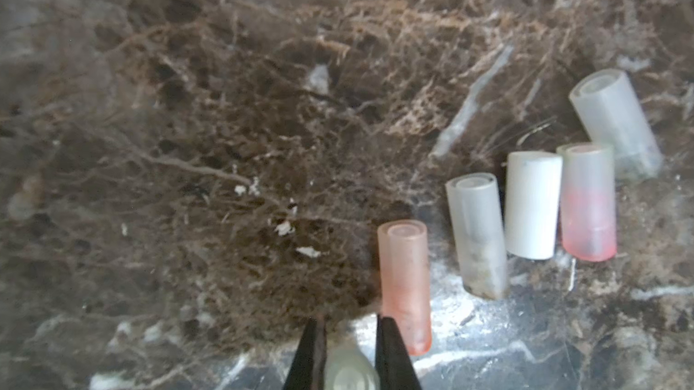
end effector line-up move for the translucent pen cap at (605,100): 3 inches right, 2 inches up
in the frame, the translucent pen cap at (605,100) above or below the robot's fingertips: above
